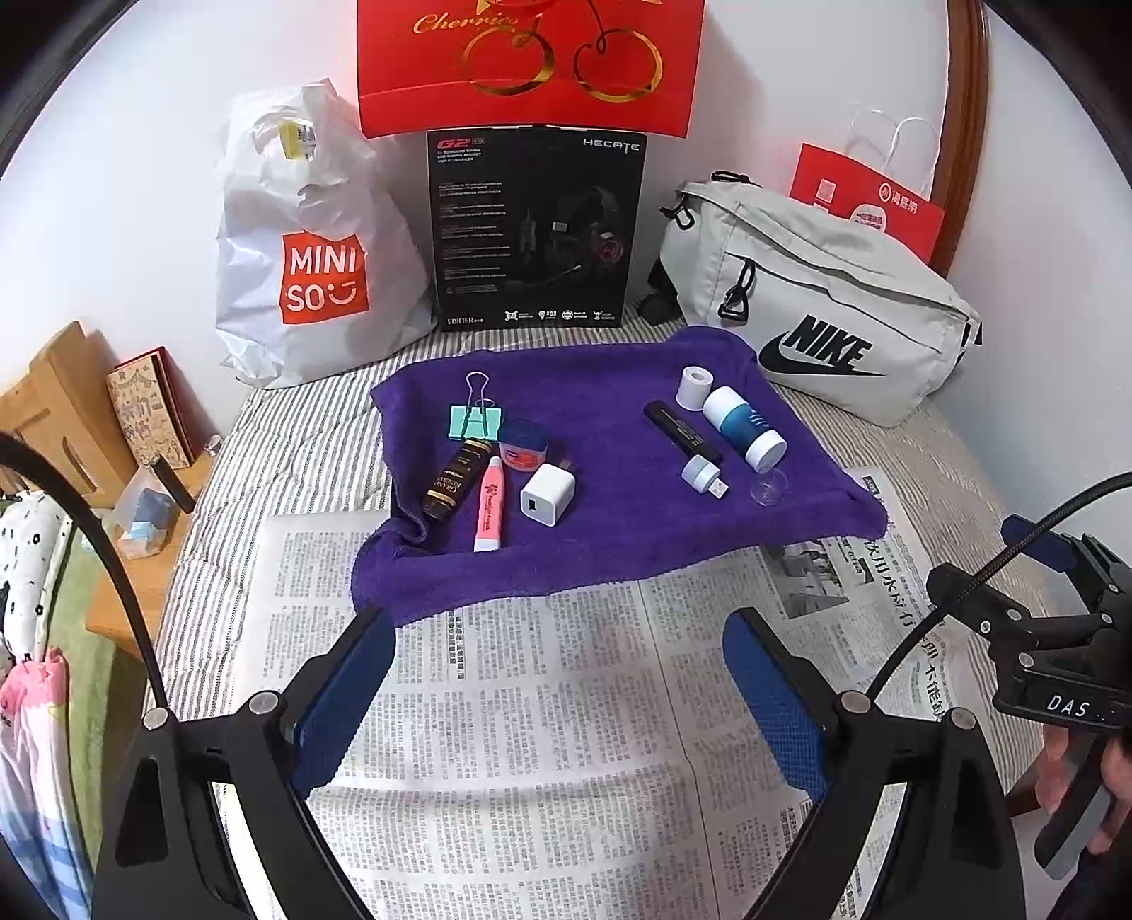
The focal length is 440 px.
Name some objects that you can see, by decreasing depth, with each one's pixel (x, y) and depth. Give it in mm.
1. black headset box: [532, 226]; 377 mm
2. white tape roll: [696, 384]; 364 mm
3. white Nike bag: [840, 312]; 347 mm
4. teal binder clip: [480, 419]; 339 mm
5. blue white bottle: [762, 447]; 312 mm
6. purple towel: [632, 515]; 303 mm
7. white plastic bag: [321, 274]; 301 mm
8. dark brown tube: [451, 487]; 299 mm
9. pink tube: [492, 489]; 298 mm
10. white usb charger: [550, 490]; 280 mm
11. newspaper sheet: [594, 753]; 200 mm

